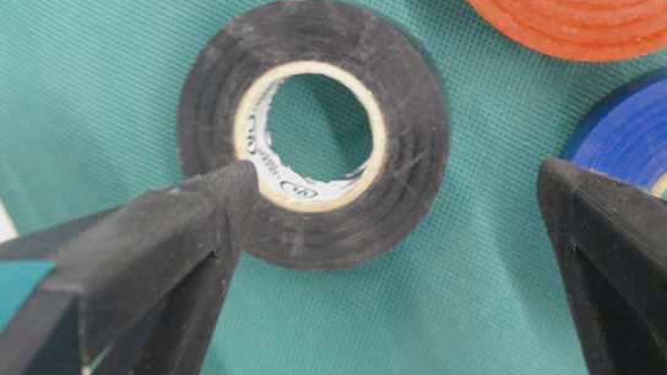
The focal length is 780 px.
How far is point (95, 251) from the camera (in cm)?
10.5
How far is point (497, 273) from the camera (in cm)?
20.9
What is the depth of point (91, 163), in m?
0.219
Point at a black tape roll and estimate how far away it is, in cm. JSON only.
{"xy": [309, 226], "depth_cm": 19.5}
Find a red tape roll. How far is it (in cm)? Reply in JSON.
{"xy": [625, 9], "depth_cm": 17.6}
